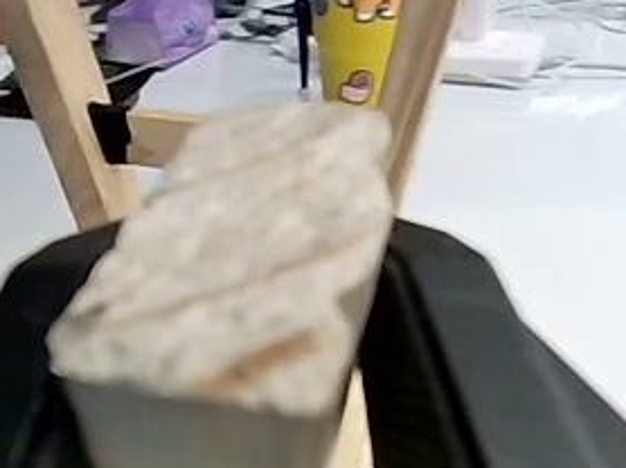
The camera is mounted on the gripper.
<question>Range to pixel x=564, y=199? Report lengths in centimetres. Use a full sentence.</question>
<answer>Along the camera's viewing axis, pixel x=564, y=199 is 50.3 cm out.</answer>
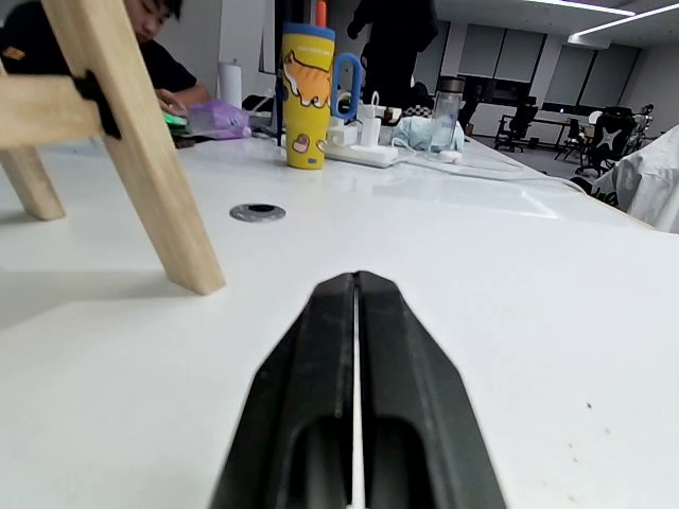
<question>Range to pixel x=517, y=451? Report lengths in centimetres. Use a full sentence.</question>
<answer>Along the camera's viewing axis, pixel x=517, y=451 is 13.5 cm out.</answer>
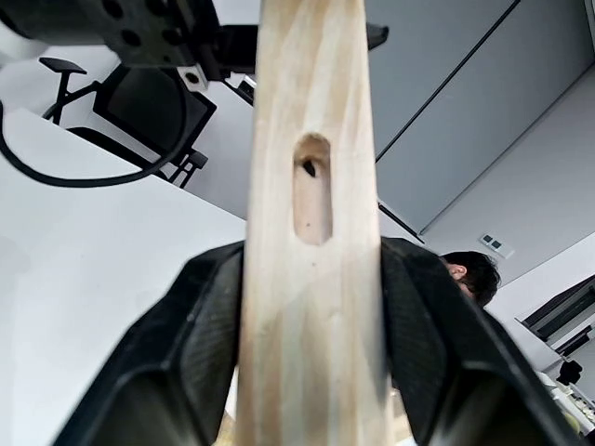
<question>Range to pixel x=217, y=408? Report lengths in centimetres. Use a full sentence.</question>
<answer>Along the camera's viewing axis, pixel x=217, y=408 is 6.5 cm out.</answer>
